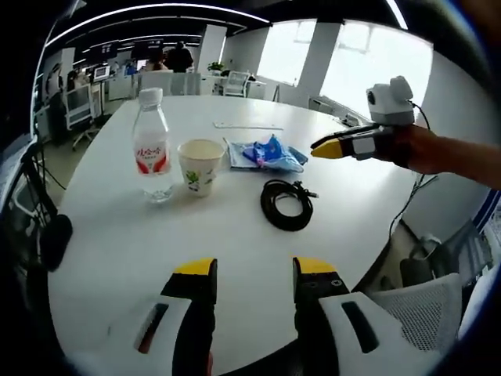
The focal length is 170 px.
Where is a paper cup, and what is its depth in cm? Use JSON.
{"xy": [200, 165], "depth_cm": 22.9}
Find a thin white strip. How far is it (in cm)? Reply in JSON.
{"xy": [247, 126], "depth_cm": 59.4}
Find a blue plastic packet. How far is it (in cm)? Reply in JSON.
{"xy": [267, 153], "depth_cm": 41.7}
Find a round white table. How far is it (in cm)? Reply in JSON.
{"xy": [126, 235], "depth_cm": 17.7}
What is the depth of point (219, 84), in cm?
298.4
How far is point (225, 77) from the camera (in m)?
2.722
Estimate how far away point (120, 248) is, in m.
0.159
